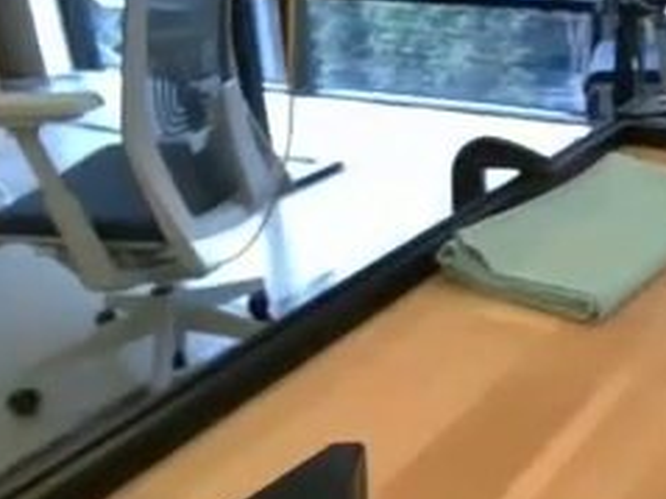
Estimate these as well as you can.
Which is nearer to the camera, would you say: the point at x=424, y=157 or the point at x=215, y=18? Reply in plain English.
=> Pretty sure it's the point at x=215, y=18.
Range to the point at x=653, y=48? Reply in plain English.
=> That's 2.1 meters.
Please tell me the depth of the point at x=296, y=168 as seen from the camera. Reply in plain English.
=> 3.4 meters or so.
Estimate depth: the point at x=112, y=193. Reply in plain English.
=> Somewhere near 1.8 meters.
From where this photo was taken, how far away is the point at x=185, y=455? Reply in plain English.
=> Estimated at 0.4 meters.
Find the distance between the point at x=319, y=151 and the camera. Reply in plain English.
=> Close to 3.6 meters.
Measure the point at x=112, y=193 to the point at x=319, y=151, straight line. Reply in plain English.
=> About 1.8 meters apart.
